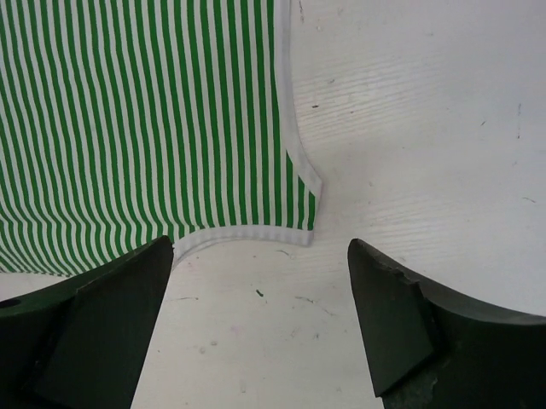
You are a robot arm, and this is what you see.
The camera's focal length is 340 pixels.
How far ahead along the tool axis is the striped cloth at pixel [148, 128] from the TCP? A rough figure will do.
Answer: 154 mm
From the jaws, how far left or right is the striped cloth at pixel [148, 128]? A rough figure will do.
Answer: Left: 102 mm
